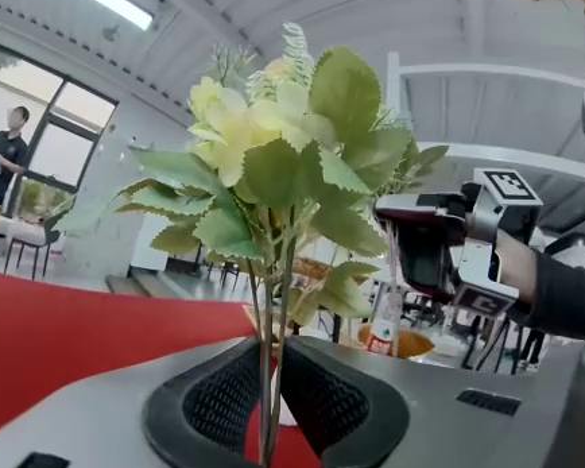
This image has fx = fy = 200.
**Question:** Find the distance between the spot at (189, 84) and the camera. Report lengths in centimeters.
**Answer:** about 226.1cm

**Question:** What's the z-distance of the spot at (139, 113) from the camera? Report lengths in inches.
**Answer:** about 89.4in

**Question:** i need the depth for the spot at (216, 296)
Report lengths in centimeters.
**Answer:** about 262.5cm

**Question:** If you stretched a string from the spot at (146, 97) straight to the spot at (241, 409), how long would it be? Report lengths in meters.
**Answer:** about 3.757m

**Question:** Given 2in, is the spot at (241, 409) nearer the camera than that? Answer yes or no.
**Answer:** no

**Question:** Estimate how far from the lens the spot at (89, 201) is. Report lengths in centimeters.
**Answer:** about 179.3cm

